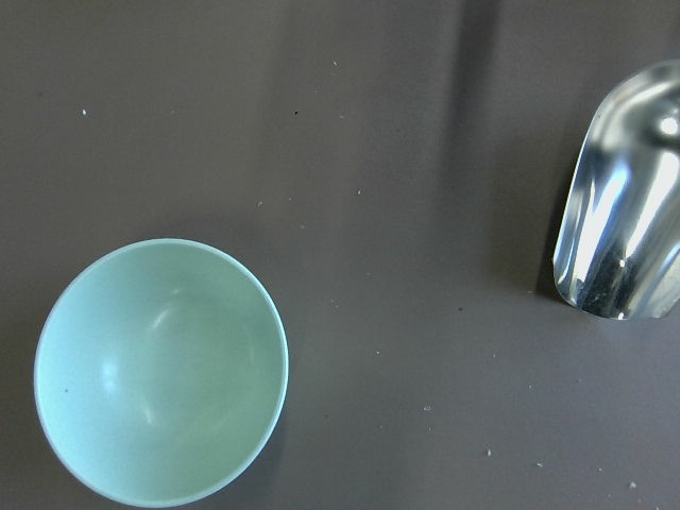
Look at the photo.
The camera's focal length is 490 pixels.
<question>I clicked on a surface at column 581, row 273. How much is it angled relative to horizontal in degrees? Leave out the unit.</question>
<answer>13</answer>
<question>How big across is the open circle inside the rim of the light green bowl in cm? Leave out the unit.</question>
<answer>13.3</answer>
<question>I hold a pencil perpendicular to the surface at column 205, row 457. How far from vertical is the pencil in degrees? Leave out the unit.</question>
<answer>62</answer>
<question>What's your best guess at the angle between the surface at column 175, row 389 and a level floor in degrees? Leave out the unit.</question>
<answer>5</answer>
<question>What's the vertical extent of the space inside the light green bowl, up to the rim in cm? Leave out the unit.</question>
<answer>4.8</answer>
